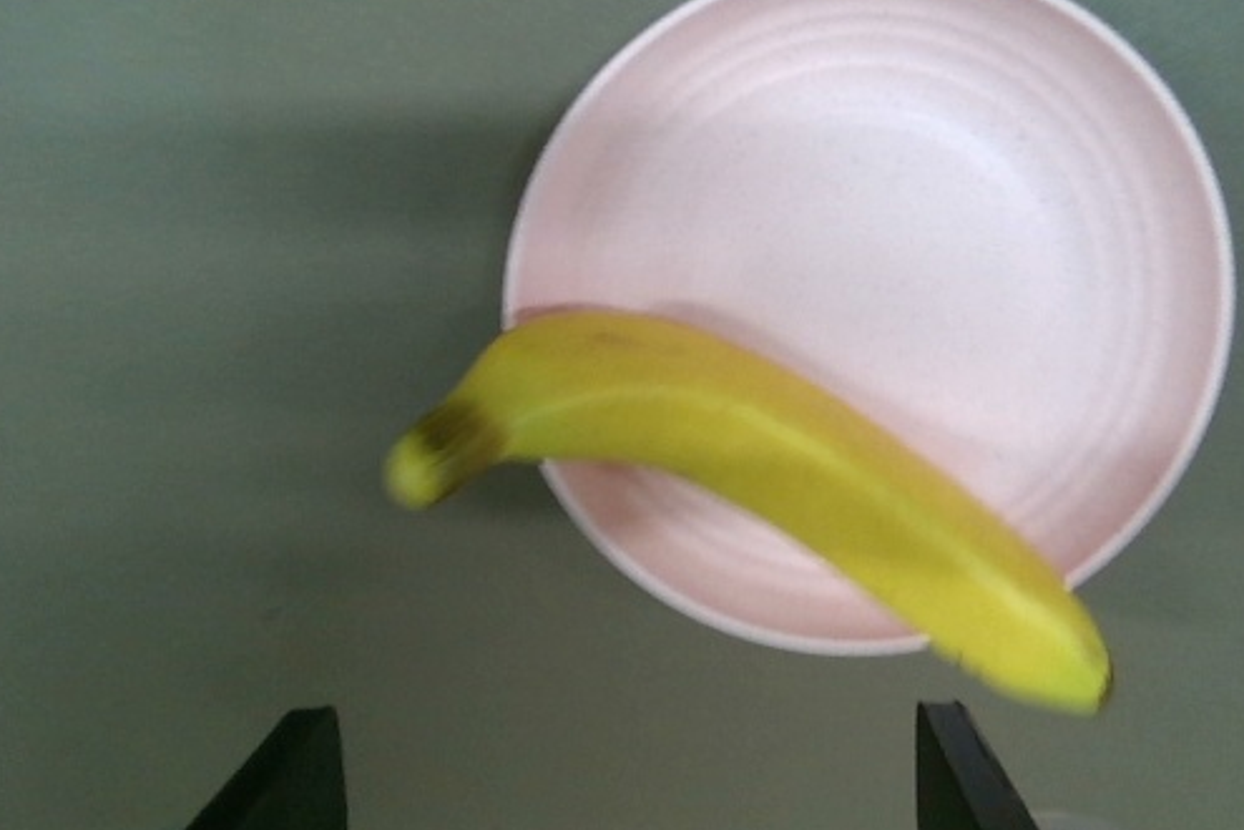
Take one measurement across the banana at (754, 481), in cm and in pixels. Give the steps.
True size ≈ 16.5 cm
Edge pixels: (457, 387), (1058, 577)
Size in the image = √((1058 - 457)² + (577 - 387)²) = 630 px
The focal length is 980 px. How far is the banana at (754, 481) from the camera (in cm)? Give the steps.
Distance = focal length × true size / size in the image = 980 × 16.5 / 630 = 25.7 cm
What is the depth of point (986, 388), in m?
0.28
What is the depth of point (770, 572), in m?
0.30
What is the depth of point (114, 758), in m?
0.35
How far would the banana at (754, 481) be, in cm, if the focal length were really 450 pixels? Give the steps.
Distance = focal length × true size / size in the image = 450 × 16.5 / 630 = 11.8 cm
